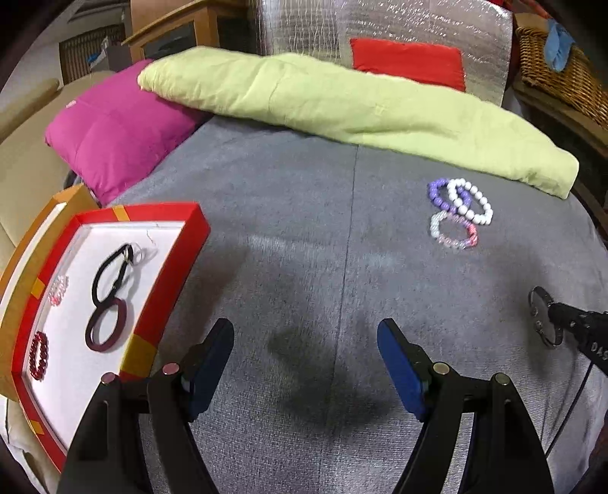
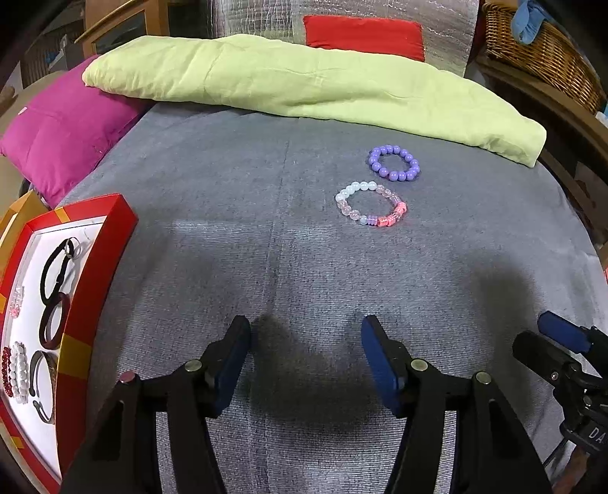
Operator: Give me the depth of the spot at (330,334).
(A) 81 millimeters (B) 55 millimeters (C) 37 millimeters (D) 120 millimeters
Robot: D
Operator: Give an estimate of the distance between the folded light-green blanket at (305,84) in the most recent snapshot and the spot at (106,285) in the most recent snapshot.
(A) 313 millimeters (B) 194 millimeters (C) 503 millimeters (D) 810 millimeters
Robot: A
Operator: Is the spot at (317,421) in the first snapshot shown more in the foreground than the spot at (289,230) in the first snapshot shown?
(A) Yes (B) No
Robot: A
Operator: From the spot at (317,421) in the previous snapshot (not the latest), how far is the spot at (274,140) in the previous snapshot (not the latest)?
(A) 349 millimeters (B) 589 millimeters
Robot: A
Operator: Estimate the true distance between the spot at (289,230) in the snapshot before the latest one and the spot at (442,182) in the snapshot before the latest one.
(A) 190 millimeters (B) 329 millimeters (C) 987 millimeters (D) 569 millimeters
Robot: A
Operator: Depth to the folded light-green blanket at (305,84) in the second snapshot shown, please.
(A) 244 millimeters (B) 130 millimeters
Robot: A
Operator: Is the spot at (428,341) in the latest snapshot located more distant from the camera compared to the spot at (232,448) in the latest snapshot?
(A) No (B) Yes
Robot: B
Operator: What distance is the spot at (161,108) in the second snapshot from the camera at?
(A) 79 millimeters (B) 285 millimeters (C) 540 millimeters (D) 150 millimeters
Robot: B
